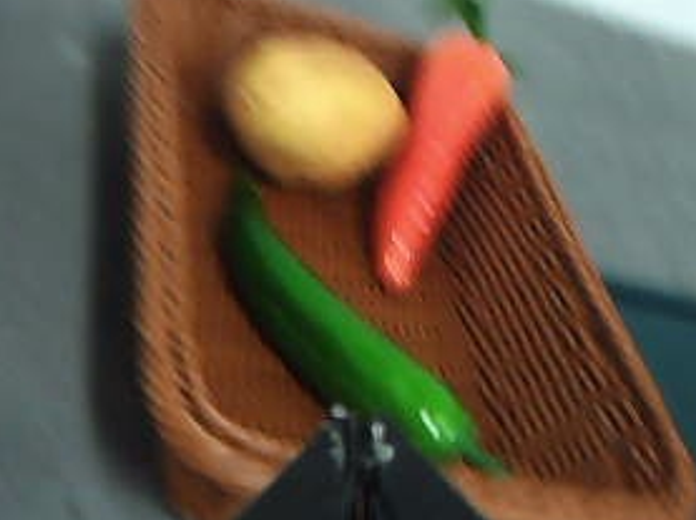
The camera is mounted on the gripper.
**Wedging a spacer between the yellow-brown potato and the red-orange carrot, should it be placed just left or right of the yellow-brown potato in the image?
A: left
B: right**
B

**If a banner gradually covered the image from the bottom up, which of the yellow-brown potato or the dark-green pepper @ column 337, row 332 would be hidden first?
A: the dark-green pepper
B: the yellow-brown potato**
A

**When passing the yellow-brown potato over to the red-orange carrot, does the object travel rightward in the photo?
A: no
B: yes**
B

**Hit the brown wicker basket @ column 574, row 413 sideways toward the nearest side edge of the frame. Which way is that, right or left?
A: left
B: right**
B

**Would the dark-green pepper @ column 337, row 332 have a smaller row number than the red-orange carrot in an image array where row 0 is the top?
A: yes
B: no**
B

